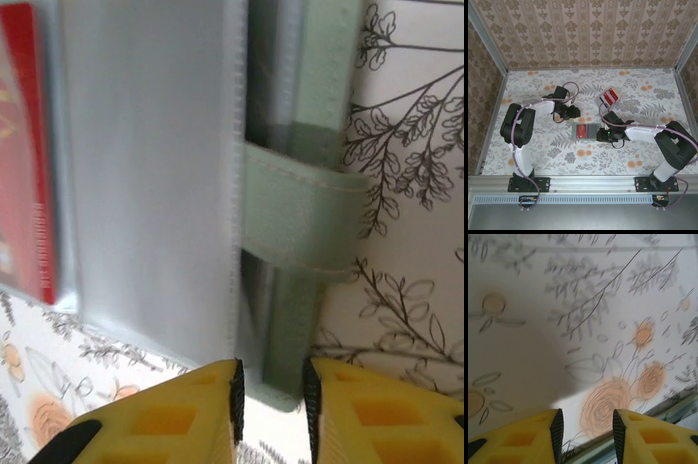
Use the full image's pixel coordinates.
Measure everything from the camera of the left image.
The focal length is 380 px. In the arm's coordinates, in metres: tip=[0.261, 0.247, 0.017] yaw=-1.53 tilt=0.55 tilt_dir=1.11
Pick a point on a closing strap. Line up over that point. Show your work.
Closing strap: at (296, 222)
Where the gripper would land: (278, 372)
Error right in the picture ~ 0.010 m
Error up in the picture ~ 0.040 m
Picture right, in the arm's axes = (cos(yaw), sin(yaw)) = (cos(-1.53), sin(-1.53)) = (0.041, -0.999)
Picture up, in the arm's axes = (-sin(yaw), cos(yaw)) = (0.999, 0.041)
Move = error right * picture right + error up * picture up = 0.010 * (0.041, -0.999) + 0.040 * (0.999, 0.041) = (0.040, -0.008) m
Goal = tip + move = (0.261, 0.247) + (0.040, -0.008) = (0.301, 0.239) m
Distance to move = sqrt(0.040**2 + (-0.008)**2) = 0.041 m
Lined up to begin with (within 0.02 m)? 0.041 >= 0.02, so no
